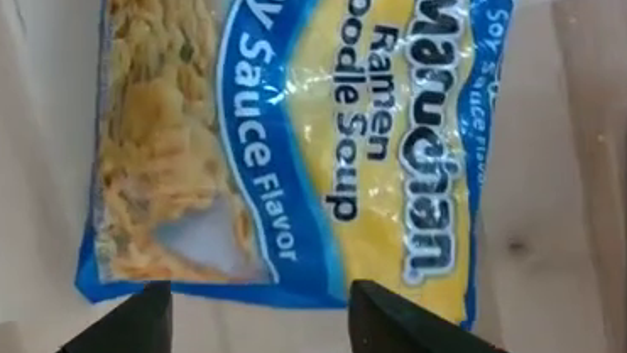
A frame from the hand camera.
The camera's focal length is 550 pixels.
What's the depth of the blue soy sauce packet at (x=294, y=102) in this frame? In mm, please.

Maybe 141 mm.

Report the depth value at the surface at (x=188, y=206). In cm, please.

About 14.7 cm.

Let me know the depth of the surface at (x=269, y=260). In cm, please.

Maybe 14.8 cm.

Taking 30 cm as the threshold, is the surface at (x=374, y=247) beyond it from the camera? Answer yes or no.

No.

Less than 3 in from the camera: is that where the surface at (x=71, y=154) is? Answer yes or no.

No.

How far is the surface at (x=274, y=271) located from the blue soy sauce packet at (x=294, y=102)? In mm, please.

roughly 45 mm

